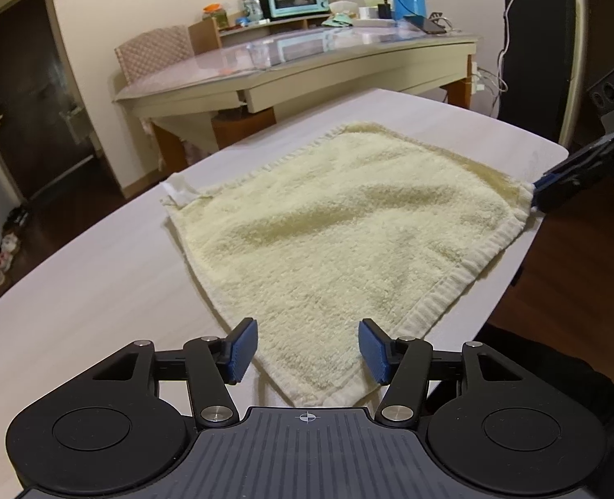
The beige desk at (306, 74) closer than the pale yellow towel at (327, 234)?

no

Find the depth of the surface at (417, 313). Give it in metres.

About 0.185 metres from the camera.

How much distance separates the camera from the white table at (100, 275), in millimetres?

Maybe 258 millimetres.

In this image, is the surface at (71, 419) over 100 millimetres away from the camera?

no

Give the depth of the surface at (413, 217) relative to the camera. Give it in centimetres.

Maybe 25.0 centimetres.

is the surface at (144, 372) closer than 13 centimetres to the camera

yes

